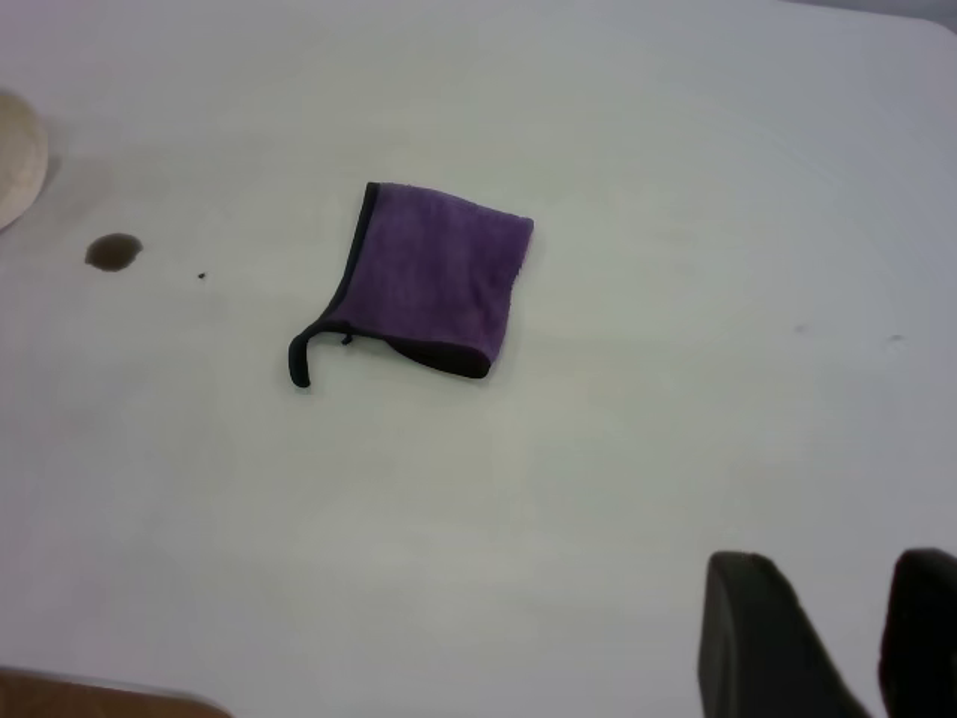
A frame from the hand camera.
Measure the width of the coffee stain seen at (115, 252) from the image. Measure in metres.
0.033 metres.
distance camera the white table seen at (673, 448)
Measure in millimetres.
523 millimetres.
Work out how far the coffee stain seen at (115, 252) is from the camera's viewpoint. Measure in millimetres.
580 millimetres.
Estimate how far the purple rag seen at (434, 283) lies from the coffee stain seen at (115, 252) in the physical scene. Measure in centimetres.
20.3 centimetres.
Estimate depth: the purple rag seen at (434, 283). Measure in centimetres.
56.6 centimetres.
